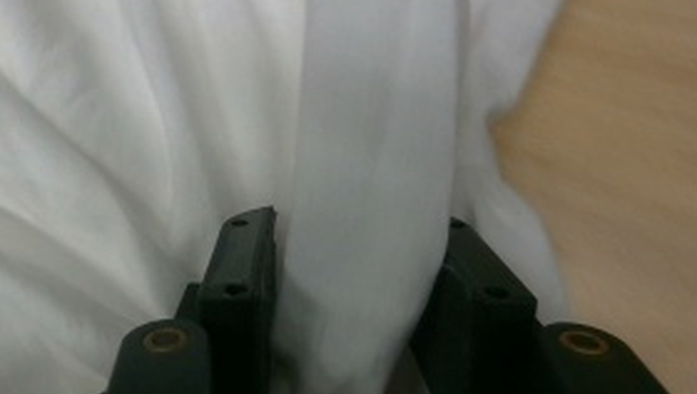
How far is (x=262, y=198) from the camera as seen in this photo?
15.7 centimetres

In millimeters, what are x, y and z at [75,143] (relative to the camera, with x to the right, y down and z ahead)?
(-86, -17, 163)

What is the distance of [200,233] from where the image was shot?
0.497ft

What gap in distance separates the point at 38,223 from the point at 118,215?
0.085 ft

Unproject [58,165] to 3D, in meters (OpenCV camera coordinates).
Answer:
(-0.089, -0.010, 0.157)

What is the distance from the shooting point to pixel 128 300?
0.144 m

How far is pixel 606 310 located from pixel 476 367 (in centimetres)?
5.9

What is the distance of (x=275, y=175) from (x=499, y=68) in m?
0.067

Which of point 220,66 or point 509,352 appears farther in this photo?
point 220,66

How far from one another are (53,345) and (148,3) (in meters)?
0.109

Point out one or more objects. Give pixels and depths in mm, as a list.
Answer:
- cloth (11,120): 161 mm

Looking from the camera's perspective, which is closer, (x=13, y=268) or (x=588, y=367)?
(x=588, y=367)

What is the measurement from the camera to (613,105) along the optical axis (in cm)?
14.1

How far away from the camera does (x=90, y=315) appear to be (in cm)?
14.1

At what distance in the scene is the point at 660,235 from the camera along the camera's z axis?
0.127 meters

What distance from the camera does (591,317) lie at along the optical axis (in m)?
0.128

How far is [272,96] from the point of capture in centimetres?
16.4
